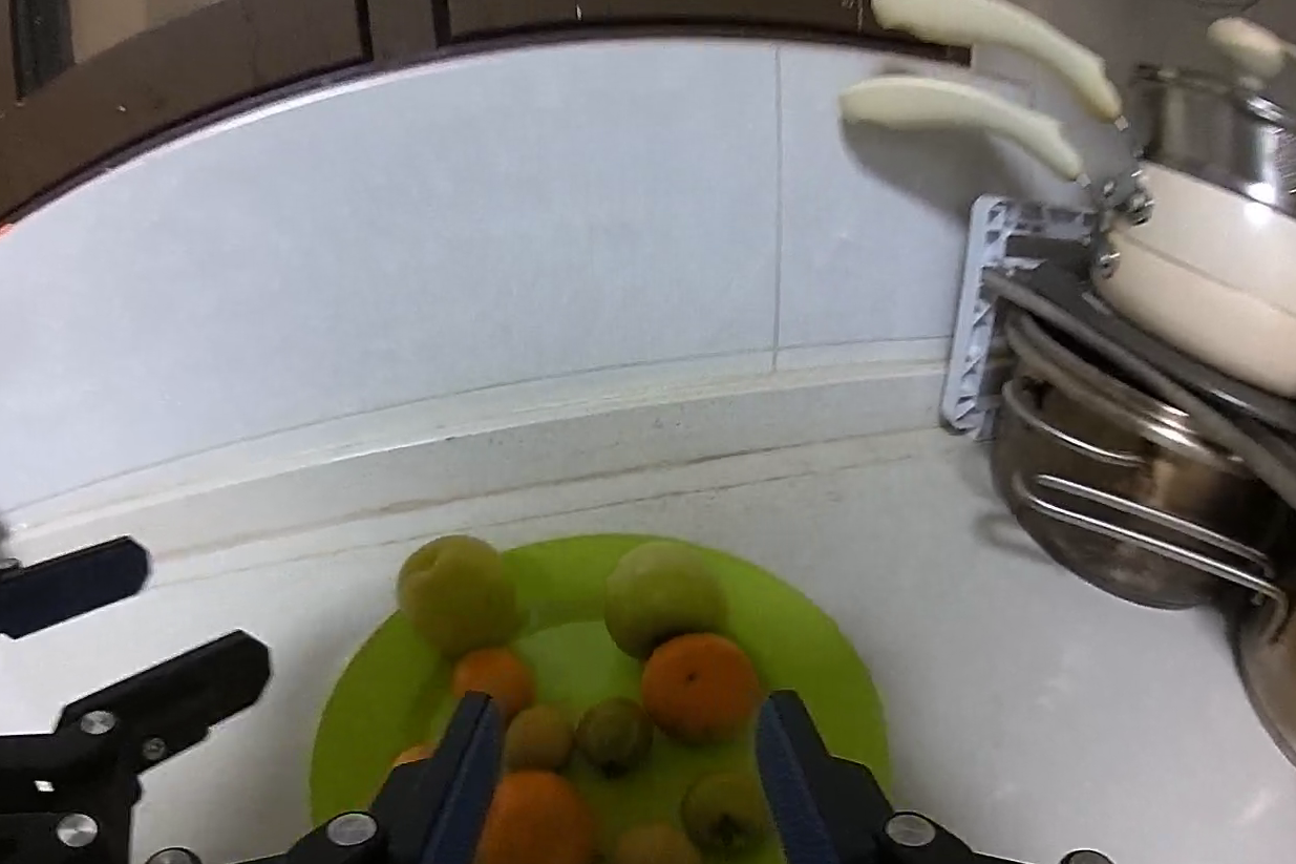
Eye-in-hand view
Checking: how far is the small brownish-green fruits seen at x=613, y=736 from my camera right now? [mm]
222 millimeters
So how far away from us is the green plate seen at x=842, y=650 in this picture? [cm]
25.3 centimeters
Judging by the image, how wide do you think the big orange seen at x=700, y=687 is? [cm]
4.5 centimeters
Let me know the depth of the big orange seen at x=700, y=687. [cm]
22.5 centimeters
